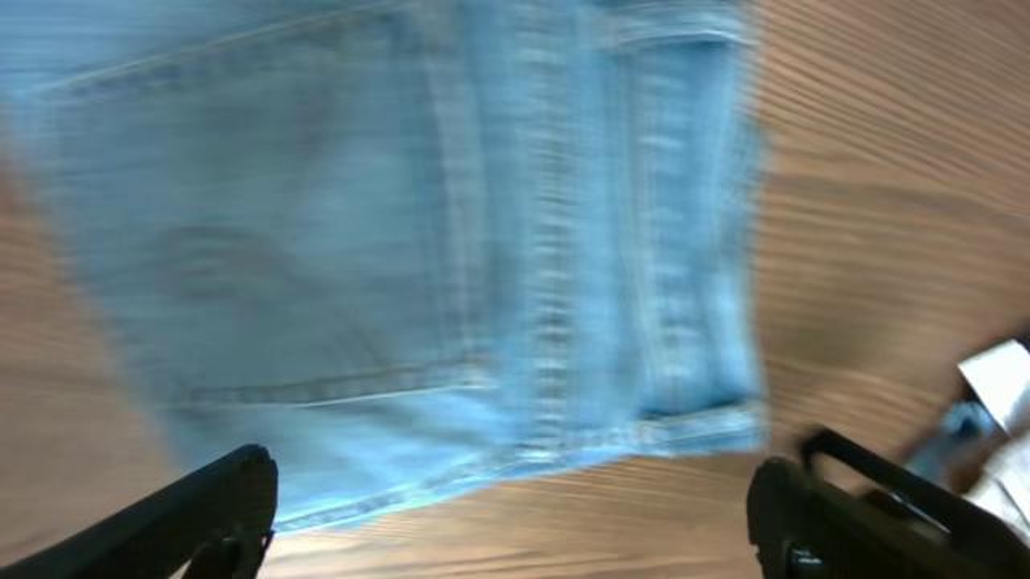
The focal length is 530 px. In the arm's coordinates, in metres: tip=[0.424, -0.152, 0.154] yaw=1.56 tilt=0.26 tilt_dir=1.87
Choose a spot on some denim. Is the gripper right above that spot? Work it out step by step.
Denim: at (395, 203)
Going straight down, the gripper lands at: (430, 239)
Gap right in the image ≈ -0.014 m
Gap up in the image ≈ 0.018 m
Image right, in the arm's axes = (cos(yaw), sin(yaw)) = (cos(1.56), sin(1.56)) = (0.011, 1.000)
Image up, in the arm's axes = (-sin(yaw), cos(yaw)) = (-1.000, 0.011)
Move = gap right × image right + gap up × image up = -0.014 × (0.011, 1.000) + 0.018 × (-1.000, 0.011) = (-0.018, -0.014) m
New position = tip + move = (0.424, -0.152) + (-0.018, -0.014) = (0.406, -0.166) m
Length of the move = √((-0.018)² + (-0.014)²) = 0.023 m
Lined up (within 0.02 m)? 0.023 ≥ 0.02, so no
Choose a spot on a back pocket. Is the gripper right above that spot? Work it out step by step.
Back pocket: at (266, 192)
Going straight down, the gripper lands at: (430, 239)
Gap right in the image ≈ -0.067 m
Gap up in the image ≈ 0.025 m
Image right, in the arm's axes = (cos(yaw), sin(yaw)) = (cos(1.56), sin(1.56)) = (0.011, 1.000)
Image up, in the arm's axes = (-sin(yaw), cos(yaw)) = (-1.000, 0.011)
Move = gap right × image right + gap up × image up = -0.067 × (0.011, 1.000) + 0.025 × (-1.000, 0.011) = (-0.026, -0.067) m
New position = tip + move = (0.424, -0.152) + (-0.026, -0.067) = (0.398, -0.219) m
Length of the move = √((-0.026)² + (-0.067)²) = 0.072 m
Lined up (within 0.02 m)? 0.072 ≥ 0.02, so no
